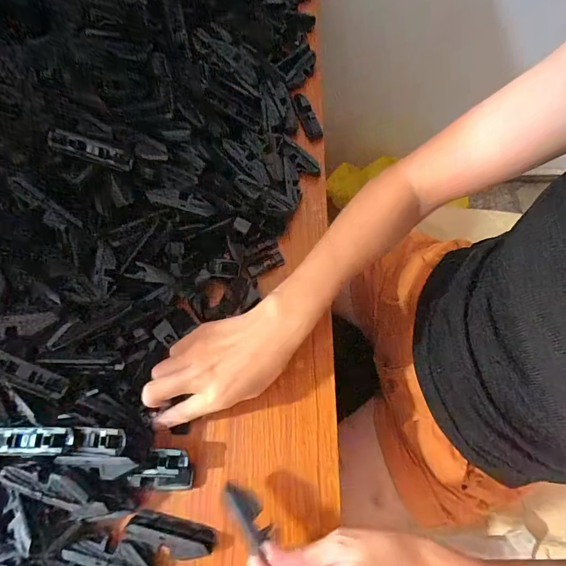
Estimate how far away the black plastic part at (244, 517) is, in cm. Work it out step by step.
Opposite edges: (226, 483), (262, 554)
Real span ≈ 5.9 cm
Span in pixels = √((262 - 226)² + (554 - 483)²) = 80 px
Focal length ≈ 370 px
Distance from the camera = focal length · real span / span in pixels = 370 · 5.9 / 80 = 27.3 cm
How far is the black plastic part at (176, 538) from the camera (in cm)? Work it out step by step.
Opposite edges: (126, 525), (214, 548)
Real span ≈ 7.5 cm
Span in pixels = √((214 - 126)² + (548 - 525)²) = 91 px
Distance from the camera = focal length · real span / span in pixels = 370 · 7.5 / 91 = 30.5 cm
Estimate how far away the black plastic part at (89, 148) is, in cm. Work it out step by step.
Opposite edges: (47, 136), (133, 163)
Real span ≈ 8.7 cm
Span in pixels = √((133 - 47)² + (163 - 136)²) = 90 px
Distance from the camera = focal length · real span / span in pixels = 370 · 8.7 / 90 = 35.8 cm
